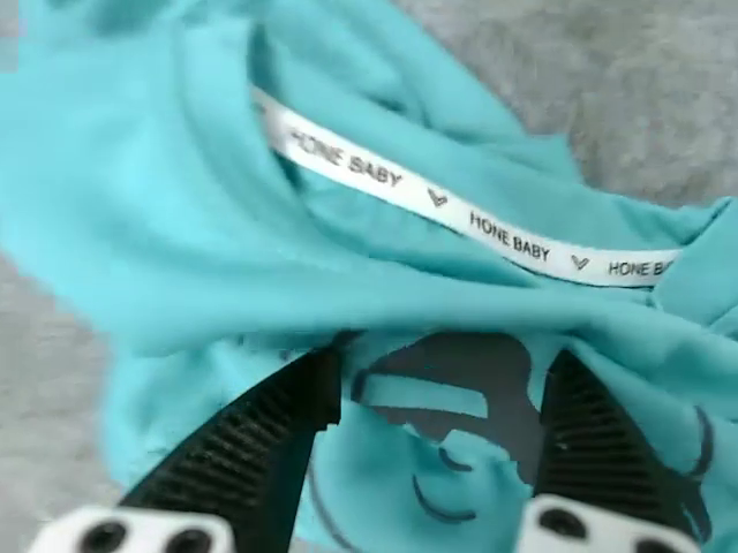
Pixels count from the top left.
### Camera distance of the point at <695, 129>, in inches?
6.1 in.

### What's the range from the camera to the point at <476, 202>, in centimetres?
13.9 cm.

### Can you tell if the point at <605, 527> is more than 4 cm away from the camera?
Yep.

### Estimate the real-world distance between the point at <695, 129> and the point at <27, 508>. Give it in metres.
0.225 m.

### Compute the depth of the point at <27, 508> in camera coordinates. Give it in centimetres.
15.3 cm.

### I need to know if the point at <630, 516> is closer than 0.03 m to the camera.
Nope.

